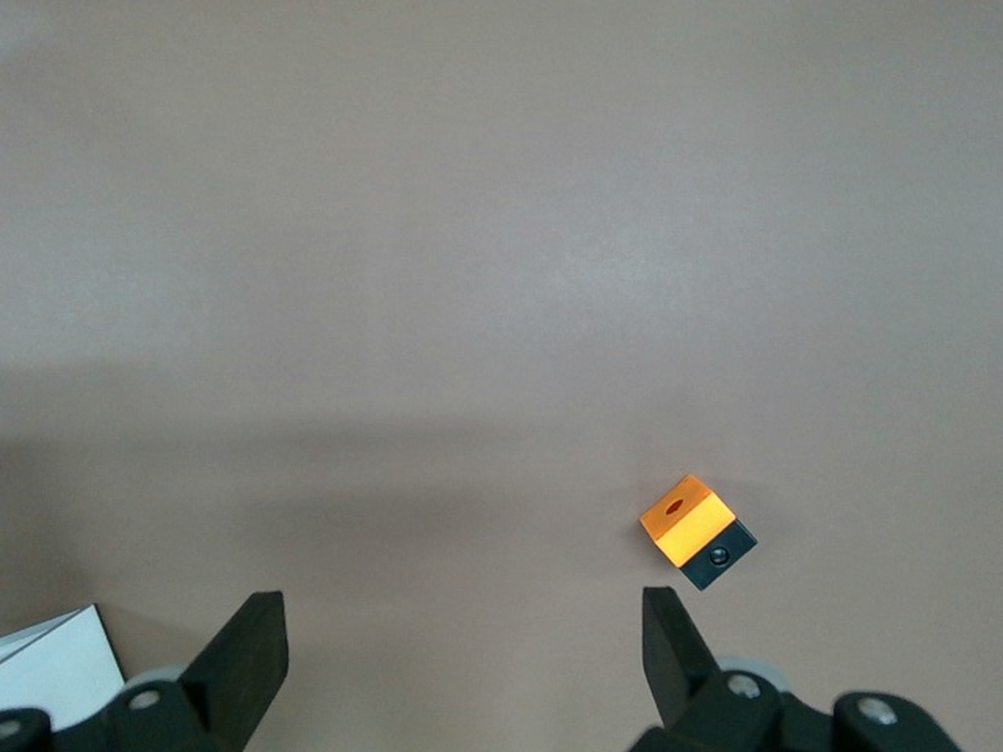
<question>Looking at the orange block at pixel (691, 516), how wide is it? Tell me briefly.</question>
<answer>Approximately 7.2 cm.</answer>
